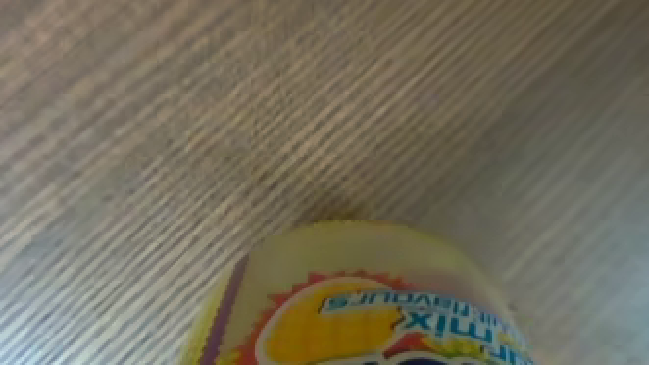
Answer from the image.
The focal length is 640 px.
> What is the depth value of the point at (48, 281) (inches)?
About 5.6 inches
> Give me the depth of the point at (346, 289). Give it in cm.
About 8.0 centimeters
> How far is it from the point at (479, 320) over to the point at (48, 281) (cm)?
About 10.2 centimeters
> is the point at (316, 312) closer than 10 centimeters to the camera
Yes
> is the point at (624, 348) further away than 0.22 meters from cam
No
